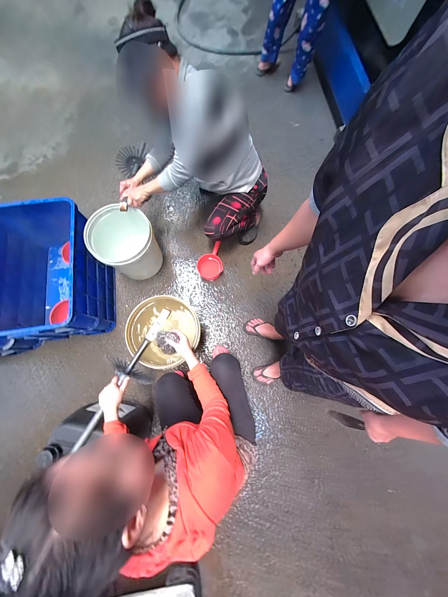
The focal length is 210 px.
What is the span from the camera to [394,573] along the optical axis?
102.3 centimetres

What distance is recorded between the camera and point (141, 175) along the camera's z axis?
3.757 ft

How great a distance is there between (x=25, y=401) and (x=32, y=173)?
1.44 meters

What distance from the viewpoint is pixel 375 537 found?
105.0 centimetres

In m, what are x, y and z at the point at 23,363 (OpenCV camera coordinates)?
(-1.145, 0.372, 1.213)

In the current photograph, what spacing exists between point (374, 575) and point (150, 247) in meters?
1.93

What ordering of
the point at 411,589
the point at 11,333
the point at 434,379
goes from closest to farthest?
the point at 434,379 → the point at 11,333 → the point at 411,589

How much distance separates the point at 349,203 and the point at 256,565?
158.0 centimetres

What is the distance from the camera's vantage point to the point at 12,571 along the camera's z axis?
9.54 inches

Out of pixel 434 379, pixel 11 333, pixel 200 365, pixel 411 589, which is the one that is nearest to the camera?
pixel 434 379

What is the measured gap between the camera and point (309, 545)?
103.1 cm

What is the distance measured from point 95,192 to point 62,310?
32.97 inches

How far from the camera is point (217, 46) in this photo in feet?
6.06

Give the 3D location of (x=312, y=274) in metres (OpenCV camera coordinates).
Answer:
(0.115, -0.031, 0.277)

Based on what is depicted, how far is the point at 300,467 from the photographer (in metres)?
1.11

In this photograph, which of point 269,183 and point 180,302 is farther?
point 269,183

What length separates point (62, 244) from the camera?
1298 millimetres

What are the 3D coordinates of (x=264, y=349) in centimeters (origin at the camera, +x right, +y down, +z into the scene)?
(24.2, 29.8, 125.2)

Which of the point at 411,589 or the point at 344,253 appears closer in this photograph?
the point at 344,253

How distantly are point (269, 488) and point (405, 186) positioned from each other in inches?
55.13

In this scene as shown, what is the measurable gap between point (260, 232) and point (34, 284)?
4.643 ft

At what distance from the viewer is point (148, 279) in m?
1.33

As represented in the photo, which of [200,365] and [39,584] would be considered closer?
[39,584]
